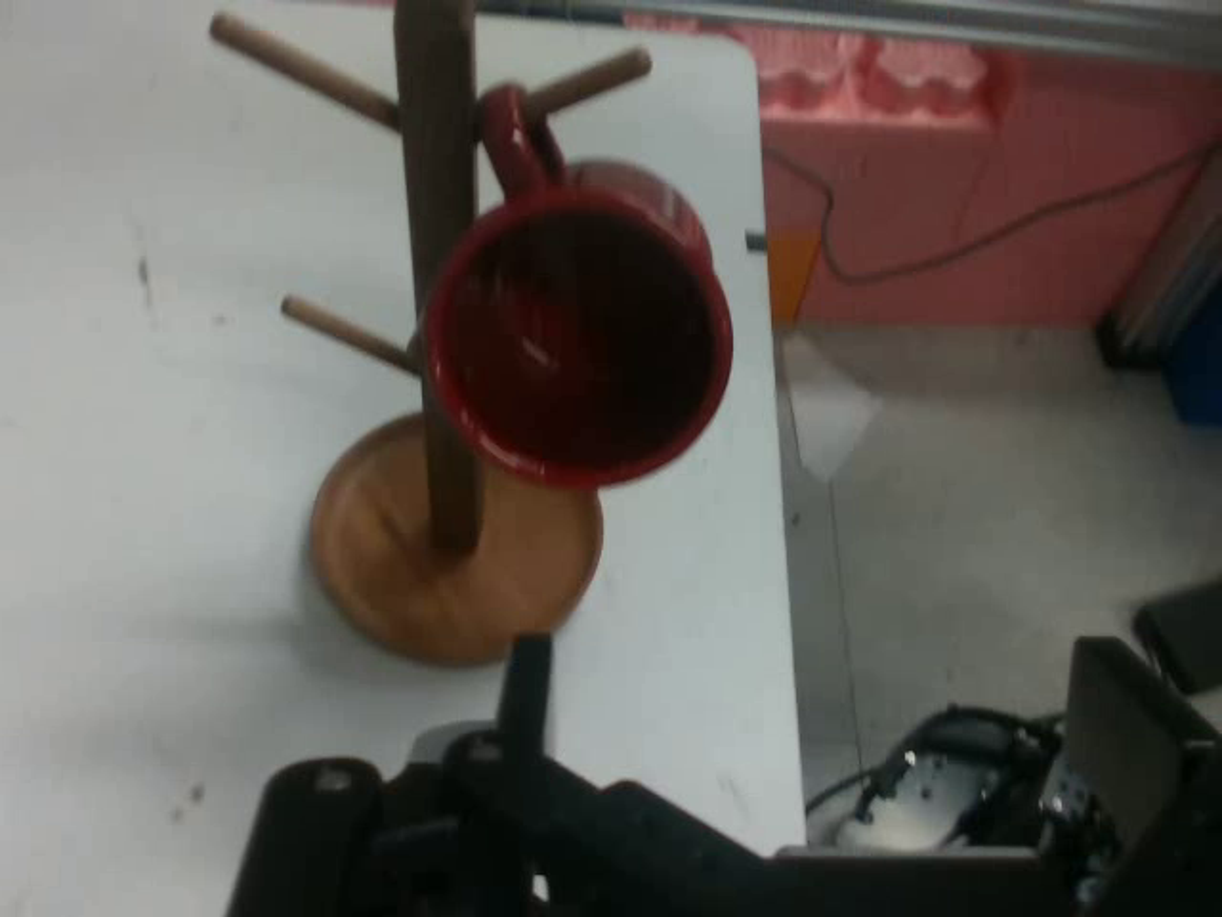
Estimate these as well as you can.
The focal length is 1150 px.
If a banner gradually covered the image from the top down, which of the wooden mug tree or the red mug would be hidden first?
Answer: the red mug
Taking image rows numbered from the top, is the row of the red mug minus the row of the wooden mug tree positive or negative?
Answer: negative
